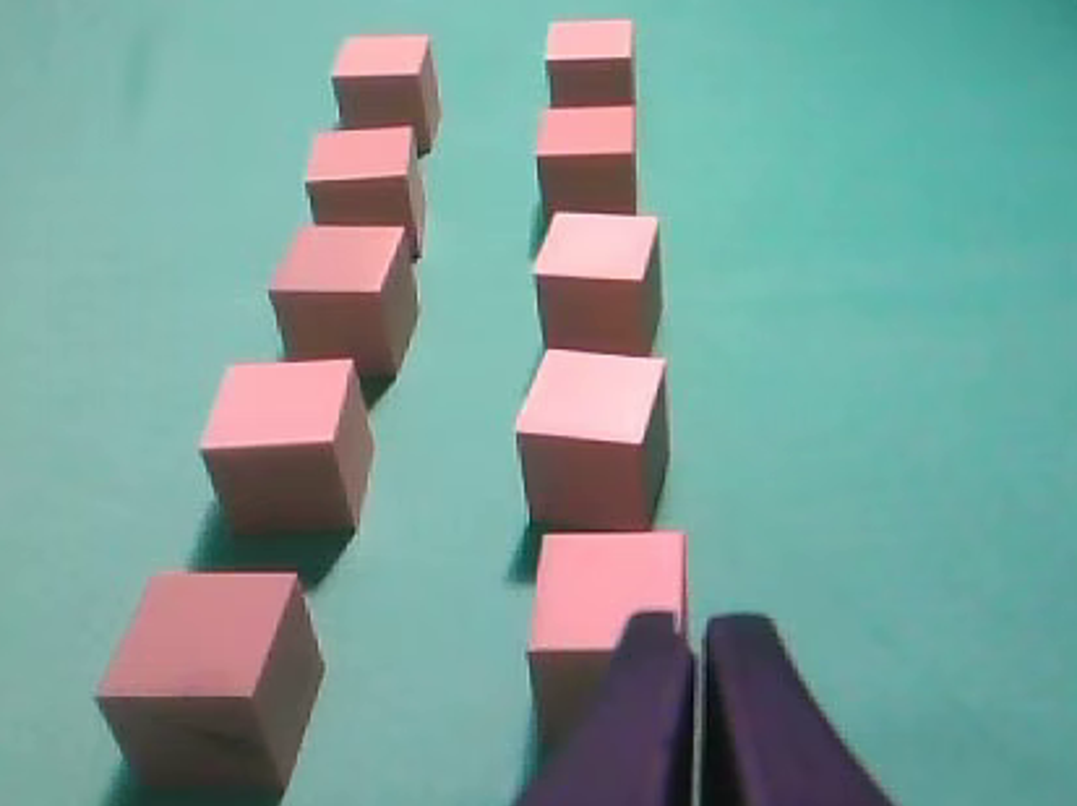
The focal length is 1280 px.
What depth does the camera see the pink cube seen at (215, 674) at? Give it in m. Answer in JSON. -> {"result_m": 0.233}
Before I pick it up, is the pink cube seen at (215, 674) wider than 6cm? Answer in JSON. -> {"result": false}
